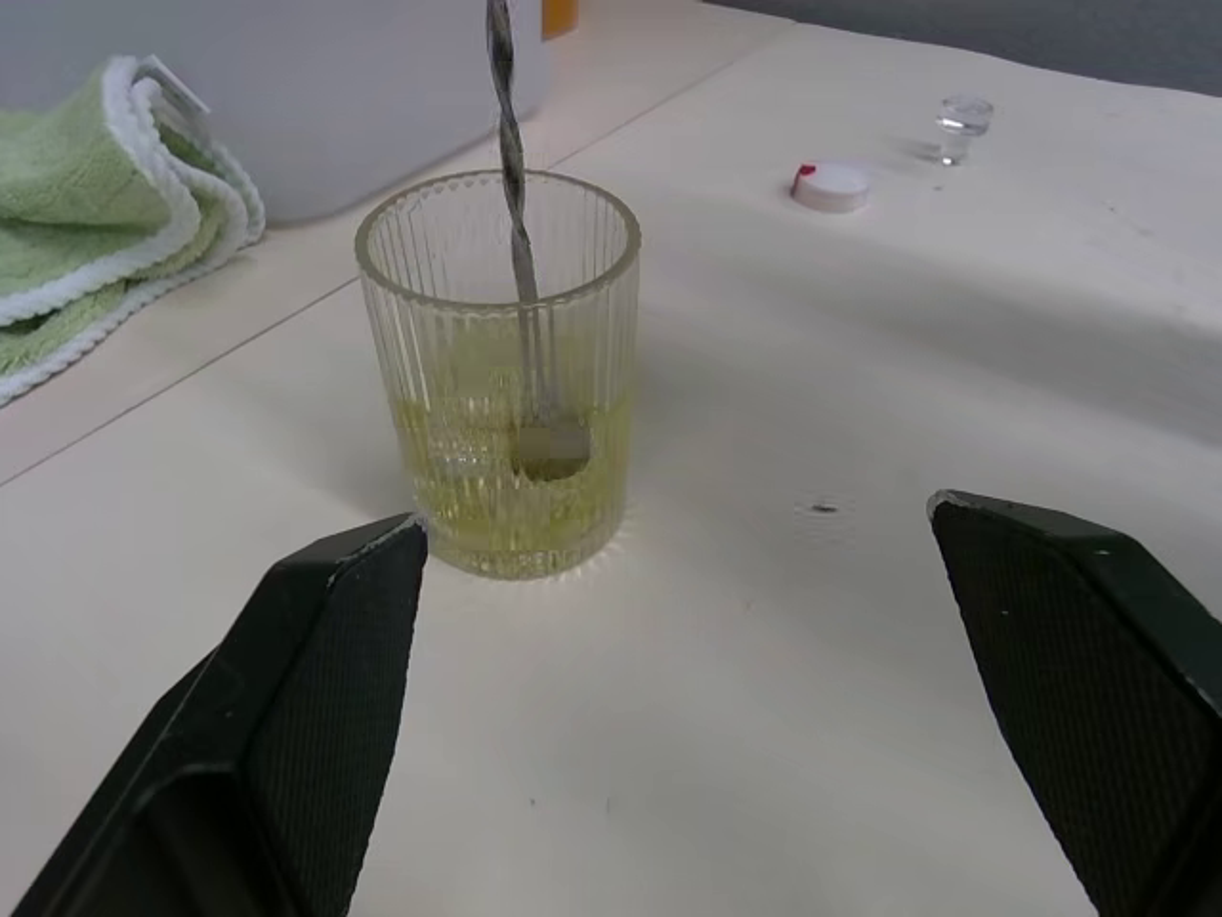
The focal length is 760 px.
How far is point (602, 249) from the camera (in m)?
0.193
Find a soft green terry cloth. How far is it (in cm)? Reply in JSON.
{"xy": [125, 205], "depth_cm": 28.2}
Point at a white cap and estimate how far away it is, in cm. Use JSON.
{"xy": [825, 186], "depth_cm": 38.0}
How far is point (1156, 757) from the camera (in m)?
0.061
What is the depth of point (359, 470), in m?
0.247
